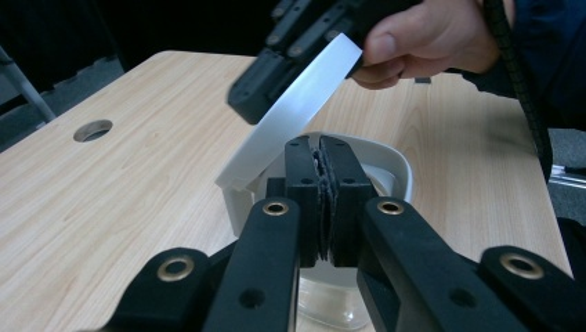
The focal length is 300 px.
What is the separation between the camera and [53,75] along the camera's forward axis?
207.2 centimetres

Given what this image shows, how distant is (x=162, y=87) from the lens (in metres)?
0.474

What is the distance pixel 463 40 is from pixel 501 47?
0.126ft

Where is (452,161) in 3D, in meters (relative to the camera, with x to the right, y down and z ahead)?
(0.162, -0.005, 0.304)

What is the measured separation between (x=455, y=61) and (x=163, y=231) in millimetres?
279

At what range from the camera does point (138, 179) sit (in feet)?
1.062

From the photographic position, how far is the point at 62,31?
81.09 inches

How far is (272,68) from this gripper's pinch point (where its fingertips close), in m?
0.082

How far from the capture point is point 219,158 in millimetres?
340

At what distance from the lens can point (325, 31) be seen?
0.167 meters

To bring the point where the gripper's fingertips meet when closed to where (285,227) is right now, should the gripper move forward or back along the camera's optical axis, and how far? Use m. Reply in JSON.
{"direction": "back", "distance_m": 0.044}

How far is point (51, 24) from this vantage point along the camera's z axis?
6.530ft

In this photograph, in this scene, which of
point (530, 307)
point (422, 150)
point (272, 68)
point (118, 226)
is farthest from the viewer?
point (422, 150)

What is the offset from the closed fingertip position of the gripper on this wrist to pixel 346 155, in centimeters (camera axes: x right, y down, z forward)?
(0.8, -0.5, -1.3)

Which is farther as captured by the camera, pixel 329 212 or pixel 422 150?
pixel 422 150

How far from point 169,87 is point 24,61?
216.6 centimetres

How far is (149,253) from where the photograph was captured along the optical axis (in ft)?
0.837

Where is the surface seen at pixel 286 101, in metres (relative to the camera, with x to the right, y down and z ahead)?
(-0.003, -0.030, 0.138)

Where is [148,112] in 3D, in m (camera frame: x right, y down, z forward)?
(-0.205, -0.076, 0.424)

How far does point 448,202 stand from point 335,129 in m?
0.150

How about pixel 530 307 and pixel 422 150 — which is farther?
pixel 422 150

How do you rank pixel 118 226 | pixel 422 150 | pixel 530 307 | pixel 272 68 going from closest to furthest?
1. pixel 530 307
2. pixel 272 68
3. pixel 118 226
4. pixel 422 150

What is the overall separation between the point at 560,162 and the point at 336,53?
1.478m

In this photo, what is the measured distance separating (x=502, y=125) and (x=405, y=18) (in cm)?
24.6

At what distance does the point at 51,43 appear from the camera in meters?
2.019

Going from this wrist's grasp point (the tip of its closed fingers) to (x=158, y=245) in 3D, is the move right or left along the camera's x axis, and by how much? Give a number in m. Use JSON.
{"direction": "left", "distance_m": 0.127}
